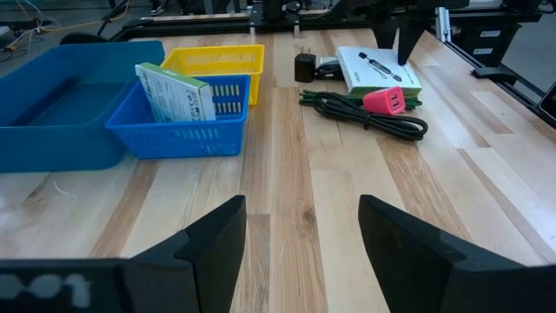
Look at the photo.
Input: Sweeping your eyes left to right across the picture, which one do you see second, the black adapter at [305, 67] or the pale green strip at [176, 94]?
Output: the black adapter
Input: Suppose a depth sensor read the black adapter at [305, 67] as exactly as far away as the pale green strip at [176, 94], and the reading for the pale green strip at [176, 94] was accurate. Was the reading for the black adapter at [305, 67] too low or too high?
Output: too low
Input: In Hebrew reading order, which of the black adapter at [305, 67] or the pale green strip at [176, 94] would be read last?
Output: the pale green strip
